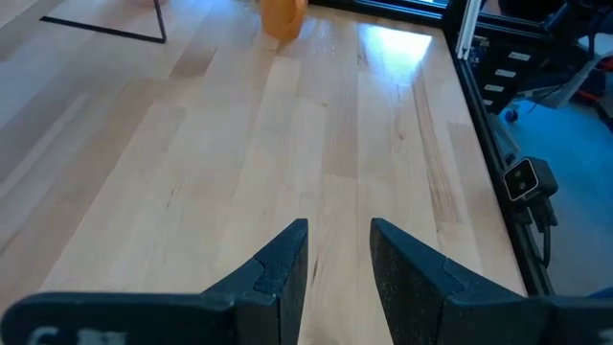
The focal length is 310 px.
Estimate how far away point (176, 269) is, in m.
0.295
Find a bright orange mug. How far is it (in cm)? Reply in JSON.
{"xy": [285, 30], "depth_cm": 54.0}
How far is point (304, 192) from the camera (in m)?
0.370
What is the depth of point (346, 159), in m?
0.411
